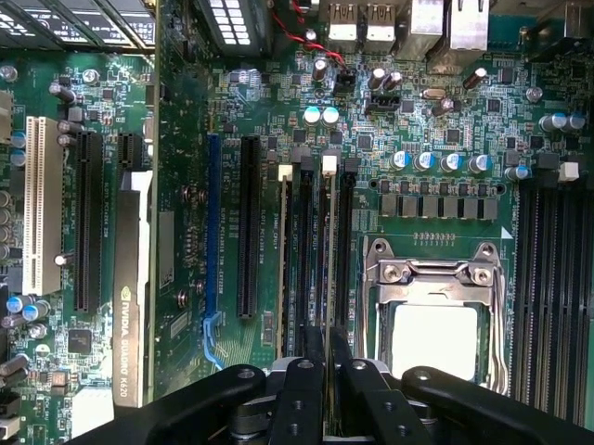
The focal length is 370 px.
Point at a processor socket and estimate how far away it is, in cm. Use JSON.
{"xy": [434, 338], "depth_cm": 18.3}
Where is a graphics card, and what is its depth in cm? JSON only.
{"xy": [132, 307], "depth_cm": 11.9}
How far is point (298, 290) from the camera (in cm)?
18.6
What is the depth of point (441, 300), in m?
0.18
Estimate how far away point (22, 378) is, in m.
0.19
